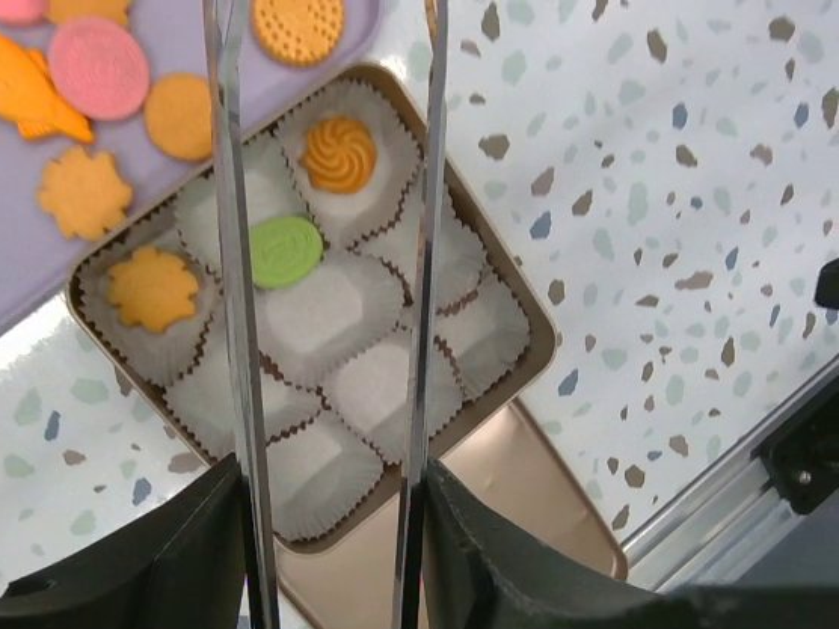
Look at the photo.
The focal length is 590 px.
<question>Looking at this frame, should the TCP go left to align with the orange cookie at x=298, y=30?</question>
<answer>Yes</answer>
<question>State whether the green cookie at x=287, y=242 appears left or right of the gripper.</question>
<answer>Left</answer>
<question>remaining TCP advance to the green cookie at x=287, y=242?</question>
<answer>16.8 centimetres</answer>
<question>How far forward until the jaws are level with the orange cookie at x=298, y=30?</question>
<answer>24.8 centimetres</answer>
